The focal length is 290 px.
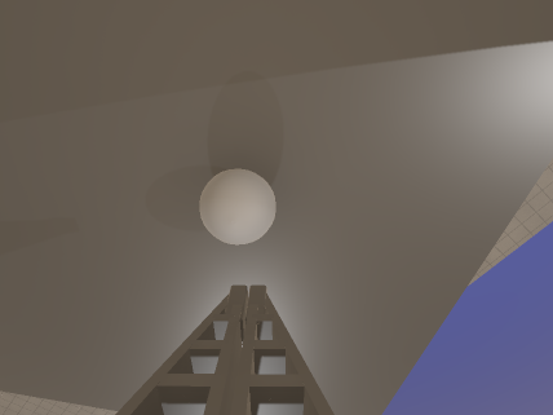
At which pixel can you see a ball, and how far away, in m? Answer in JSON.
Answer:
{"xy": [238, 206], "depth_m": 0.144}

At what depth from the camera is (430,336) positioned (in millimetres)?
228

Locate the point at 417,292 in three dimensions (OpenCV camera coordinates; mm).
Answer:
(105, 64, 213)

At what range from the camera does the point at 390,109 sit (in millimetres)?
168

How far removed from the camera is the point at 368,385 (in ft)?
0.81

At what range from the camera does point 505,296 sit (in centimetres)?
121.5

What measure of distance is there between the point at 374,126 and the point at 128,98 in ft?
0.46

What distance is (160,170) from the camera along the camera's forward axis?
0.18m

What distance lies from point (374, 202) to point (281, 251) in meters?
0.07

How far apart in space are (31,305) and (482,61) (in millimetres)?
336

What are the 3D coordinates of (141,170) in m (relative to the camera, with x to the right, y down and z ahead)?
(-0.083, -0.022, 0.179)

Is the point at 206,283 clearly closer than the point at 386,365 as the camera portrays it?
Yes

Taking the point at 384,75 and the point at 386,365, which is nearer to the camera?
the point at 384,75

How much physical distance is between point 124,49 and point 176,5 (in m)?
0.04

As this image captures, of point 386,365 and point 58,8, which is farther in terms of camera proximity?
point 386,365

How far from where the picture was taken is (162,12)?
0.494 feet

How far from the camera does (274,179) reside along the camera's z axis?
0.595 ft

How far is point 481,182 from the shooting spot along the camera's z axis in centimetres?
18.4
